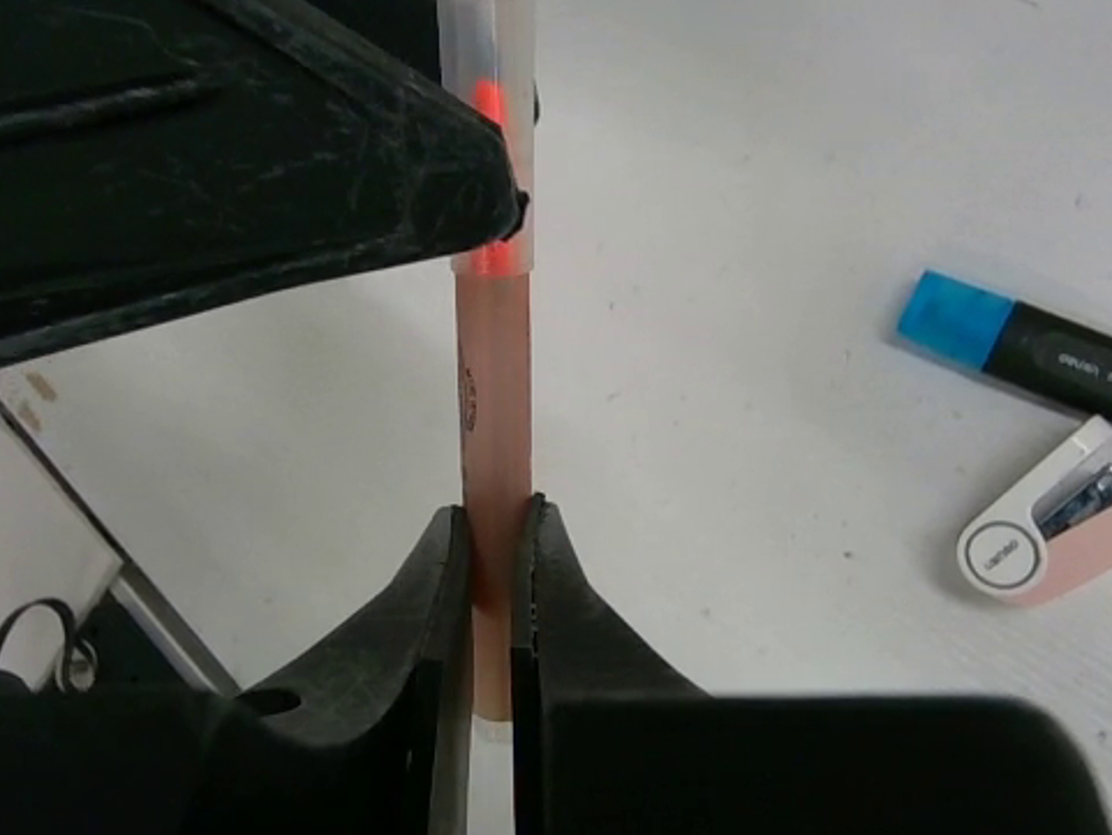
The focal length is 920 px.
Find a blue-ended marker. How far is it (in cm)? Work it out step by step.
Pixel: (1069, 364)
Opposite edges: (1060, 401), (1087, 329)
Size in pixels = √((1087 − 1060)² + (401 − 329)²) = 77 px
Real size ≈ 2.5 cm
Distance = focal length × real size ÷ size in pixels = 920 × 2.5 ÷ 77 = 29.9 cm
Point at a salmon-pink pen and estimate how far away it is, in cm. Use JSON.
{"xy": [488, 24], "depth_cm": 12.2}
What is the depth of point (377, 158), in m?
0.10
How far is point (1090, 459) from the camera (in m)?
0.28
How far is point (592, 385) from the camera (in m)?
0.38
